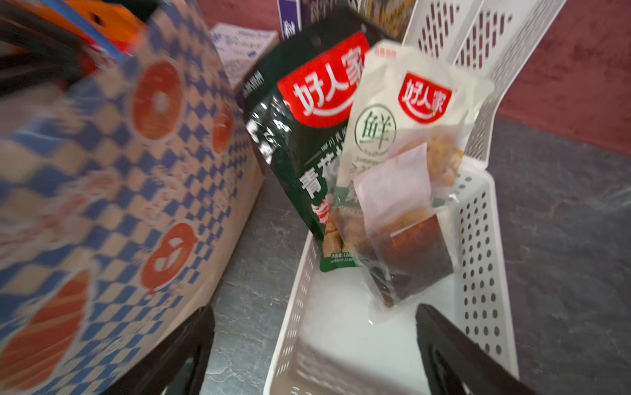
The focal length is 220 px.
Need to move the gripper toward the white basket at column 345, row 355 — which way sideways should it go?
Right
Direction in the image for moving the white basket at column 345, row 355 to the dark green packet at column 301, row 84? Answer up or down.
Up
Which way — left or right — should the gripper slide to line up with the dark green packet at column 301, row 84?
Left
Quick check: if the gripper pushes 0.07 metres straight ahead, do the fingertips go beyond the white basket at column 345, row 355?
No
